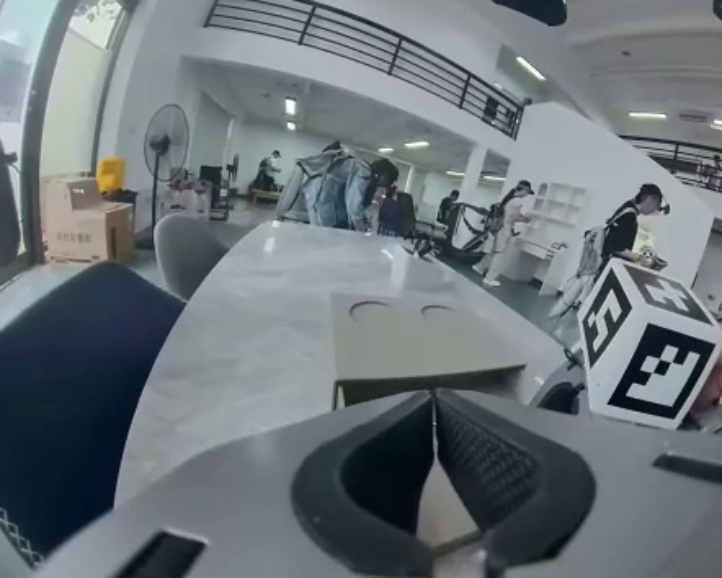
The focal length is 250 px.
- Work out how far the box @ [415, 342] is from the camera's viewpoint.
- 29 centimetres.
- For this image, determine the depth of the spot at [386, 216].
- 346 centimetres.
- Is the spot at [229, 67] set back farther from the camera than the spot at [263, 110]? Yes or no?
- No.
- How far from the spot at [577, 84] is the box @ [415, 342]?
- 764 centimetres.
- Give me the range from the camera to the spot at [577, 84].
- 323 centimetres.
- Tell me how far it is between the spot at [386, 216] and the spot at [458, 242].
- 143 centimetres.
